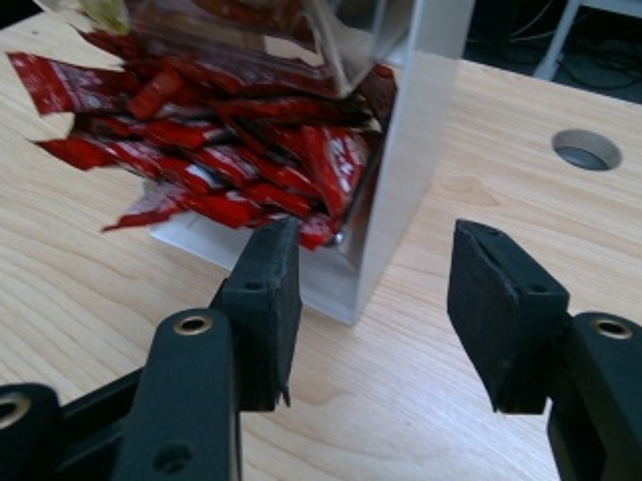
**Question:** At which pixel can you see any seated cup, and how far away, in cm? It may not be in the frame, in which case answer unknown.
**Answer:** unknown

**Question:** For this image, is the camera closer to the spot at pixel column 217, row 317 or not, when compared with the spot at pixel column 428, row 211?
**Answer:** Yes.

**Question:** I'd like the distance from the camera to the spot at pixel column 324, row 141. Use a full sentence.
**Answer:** From the lens, the spot at pixel column 324, row 141 is about 14.8 cm away.

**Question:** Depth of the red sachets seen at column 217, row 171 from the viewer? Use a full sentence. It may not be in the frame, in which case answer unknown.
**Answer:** The distance between the lens and the red sachets seen at column 217, row 171 is 15.9 cm.

